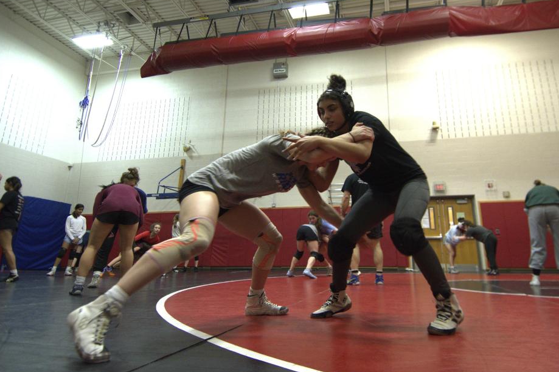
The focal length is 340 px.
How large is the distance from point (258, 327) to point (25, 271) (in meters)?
9.40

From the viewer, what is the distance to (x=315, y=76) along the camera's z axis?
38.5 feet

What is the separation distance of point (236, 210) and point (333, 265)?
2.57 ft

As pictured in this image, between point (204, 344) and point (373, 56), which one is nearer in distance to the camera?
point (204, 344)

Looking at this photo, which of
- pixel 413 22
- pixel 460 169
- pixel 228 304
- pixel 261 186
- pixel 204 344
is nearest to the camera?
pixel 204 344

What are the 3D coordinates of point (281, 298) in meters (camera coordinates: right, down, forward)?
(0.02, 1.09, 3.31)

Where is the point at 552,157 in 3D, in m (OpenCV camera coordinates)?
(7.54, -0.80, 9.46)

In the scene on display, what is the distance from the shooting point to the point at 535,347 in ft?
5.02

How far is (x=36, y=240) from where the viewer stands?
1003 centimetres

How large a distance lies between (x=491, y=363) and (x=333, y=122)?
148 cm

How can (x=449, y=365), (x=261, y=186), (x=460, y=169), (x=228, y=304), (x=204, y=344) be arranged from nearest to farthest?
(x=449, y=365)
(x=204, y=344)
(x=261, y=186)
(x=228, y=304)
(x=460, y=169)

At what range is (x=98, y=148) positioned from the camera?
42.4 feet

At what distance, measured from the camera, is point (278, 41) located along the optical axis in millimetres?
8446

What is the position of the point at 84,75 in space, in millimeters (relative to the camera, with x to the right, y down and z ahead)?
(-7977, -4508, 13848)

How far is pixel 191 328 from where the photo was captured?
188cm

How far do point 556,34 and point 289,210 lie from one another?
31.5 feet

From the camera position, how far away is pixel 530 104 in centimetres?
991

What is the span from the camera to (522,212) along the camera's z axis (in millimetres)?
9269

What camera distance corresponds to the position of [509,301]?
9.94ft

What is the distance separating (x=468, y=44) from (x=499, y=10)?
3.54m

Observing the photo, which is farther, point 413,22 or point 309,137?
point 413,22

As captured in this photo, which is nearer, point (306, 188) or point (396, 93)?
point (306, 188)

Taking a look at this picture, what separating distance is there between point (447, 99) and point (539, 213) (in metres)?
6.62
